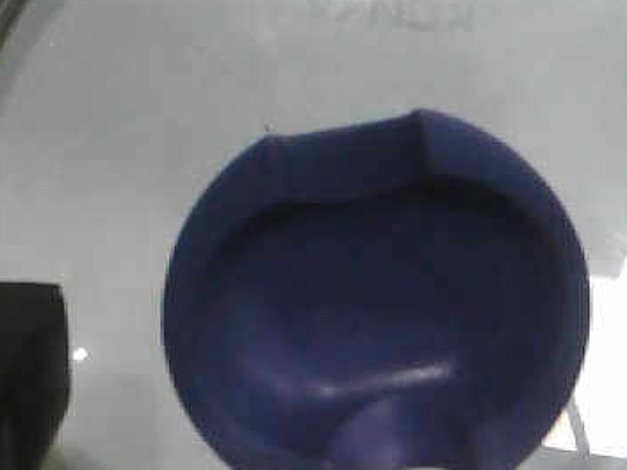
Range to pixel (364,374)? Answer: approximately 13.4cm
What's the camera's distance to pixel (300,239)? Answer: approximately 13.1cm
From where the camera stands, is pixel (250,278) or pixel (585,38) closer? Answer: pixel (250,278)
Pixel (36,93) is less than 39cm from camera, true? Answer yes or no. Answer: yes
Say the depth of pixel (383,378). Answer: approximately 13.4cm
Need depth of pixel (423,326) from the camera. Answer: approximately 13.4cm
